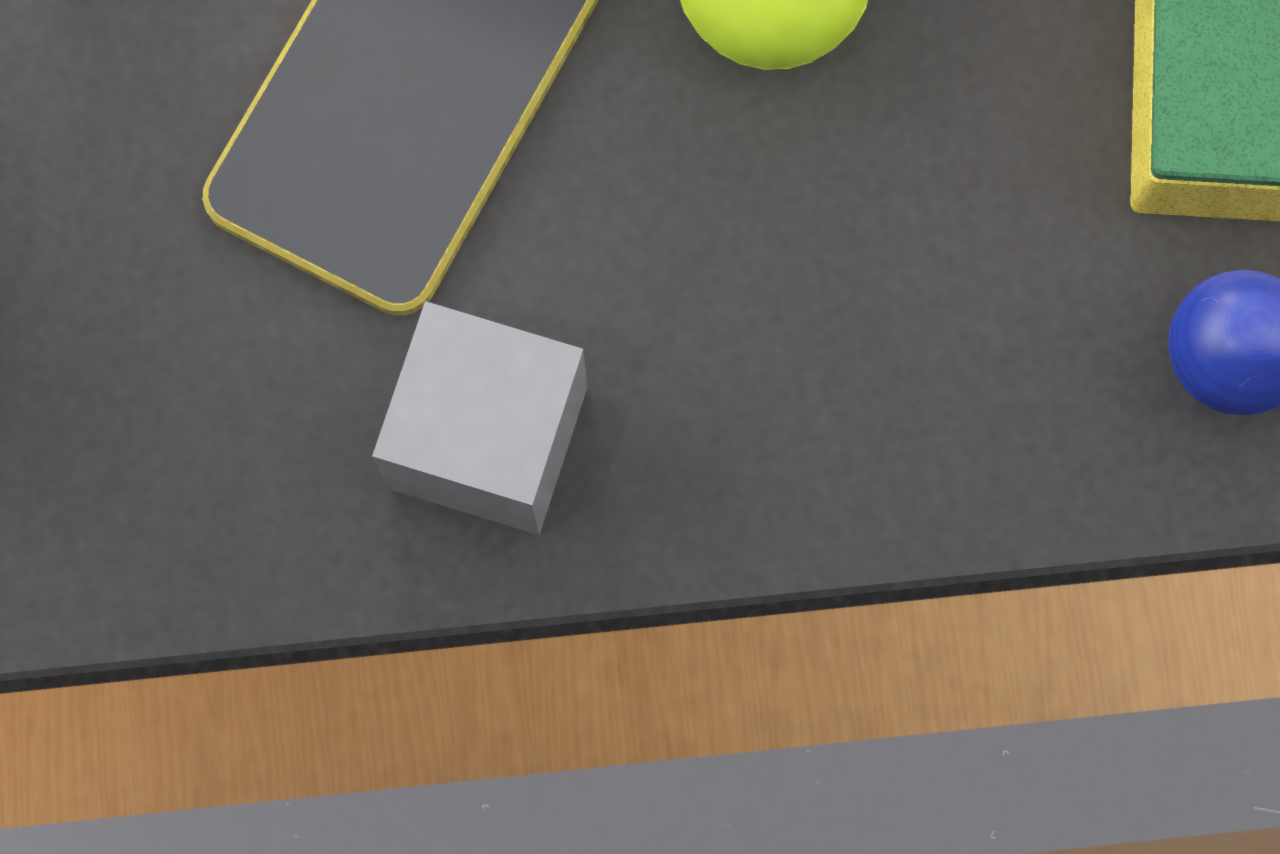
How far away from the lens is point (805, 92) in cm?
80.9

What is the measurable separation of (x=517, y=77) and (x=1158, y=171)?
19.6cm

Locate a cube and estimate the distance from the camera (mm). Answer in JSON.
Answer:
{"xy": [481, 417], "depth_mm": 738}

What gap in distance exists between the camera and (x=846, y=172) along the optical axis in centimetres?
80.3

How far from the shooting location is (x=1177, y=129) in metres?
0.76

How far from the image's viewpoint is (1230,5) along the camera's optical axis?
30.39 inches

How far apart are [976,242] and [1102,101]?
2.39 inches

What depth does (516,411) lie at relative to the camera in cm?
73.8

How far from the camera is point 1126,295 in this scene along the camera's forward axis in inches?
31.26

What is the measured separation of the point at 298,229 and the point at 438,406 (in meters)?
0.09

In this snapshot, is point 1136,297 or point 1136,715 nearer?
point 1136,715

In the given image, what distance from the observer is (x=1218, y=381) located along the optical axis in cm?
75.4

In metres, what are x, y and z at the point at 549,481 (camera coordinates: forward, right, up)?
(0.760, -0.026, -0.016)

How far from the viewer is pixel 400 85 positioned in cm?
80.1

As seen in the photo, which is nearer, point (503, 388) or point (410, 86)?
point (503, 388)

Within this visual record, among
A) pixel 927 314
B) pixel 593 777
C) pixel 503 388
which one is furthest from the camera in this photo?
pixel 927 314

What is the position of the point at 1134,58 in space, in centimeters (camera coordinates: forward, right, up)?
(80.7, 15.3, 11.4)

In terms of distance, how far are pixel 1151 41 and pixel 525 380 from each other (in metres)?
0.21
